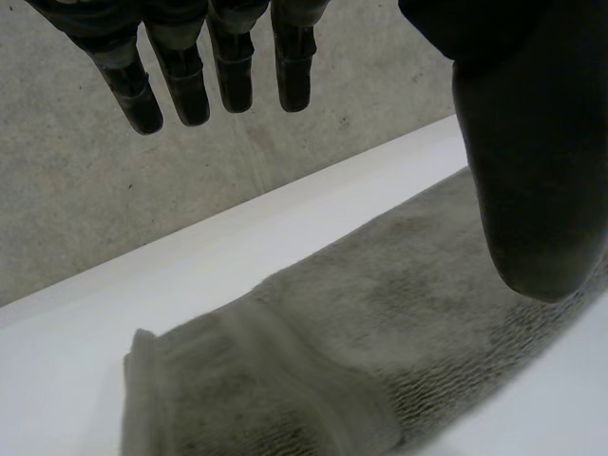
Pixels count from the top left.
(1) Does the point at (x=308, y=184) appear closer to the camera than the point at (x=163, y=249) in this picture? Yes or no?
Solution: No.
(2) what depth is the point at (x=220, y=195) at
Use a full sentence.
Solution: The range from the camera to the point at (x=220, y=195) is 68.2 centimetres.
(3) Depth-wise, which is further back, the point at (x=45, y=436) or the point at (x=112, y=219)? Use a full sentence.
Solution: Comparing how far the point at (x=45, y=436) and the point at (x=112, y=219) are from the camera, the farther is the point at (x=112, y=219).
